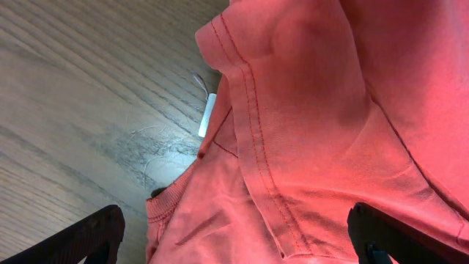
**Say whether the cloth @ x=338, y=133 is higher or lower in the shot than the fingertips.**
higher

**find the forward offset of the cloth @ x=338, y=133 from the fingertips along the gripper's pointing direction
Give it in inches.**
2.9 inches

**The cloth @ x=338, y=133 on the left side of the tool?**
nope

